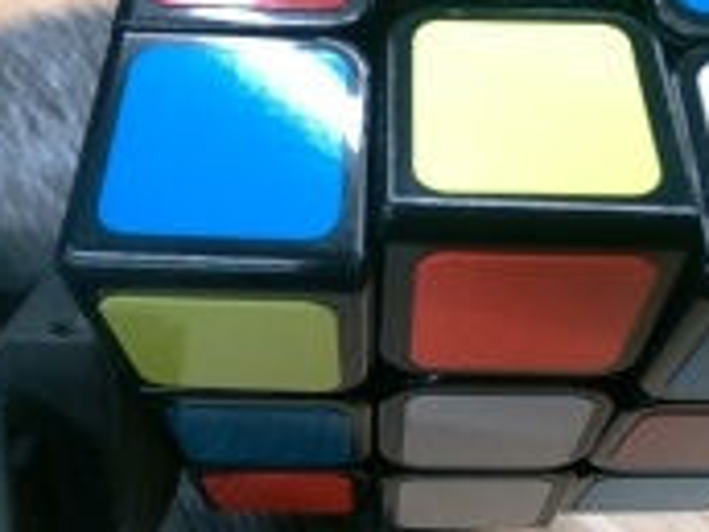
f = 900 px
Query: Taking 42 millimetres as the threshold, is point (542, 397) beyond it from the camera? Reply YES or NO.
Result: YES
Query: What's the depth to point (237, 364)?
Result: It's 74 millimetres away.
Query: How far is point (645, 373) away from point (117, 472)?
Result: The distance is about 45 millimetres.
Query: Calculate the distance from point (566, 381) to point (109, 340).
Result: 38 millimetres or so.
Query: More than 40 millimetres between the camera and point (117, 472)? Reply YES or NO.
Result: YES
Query: How far from the camera would you say point (566, 381) is?
Result: Somewhere near 78 millimetres.
Query: Give an estimate of the distance between point (542, 397) and point (517, 175).
Result: Somewhere around 26 millimetres.
Query: How far into the scene is point (645, 373), counting from the camera?
Result: Depth: 74 millimetres.
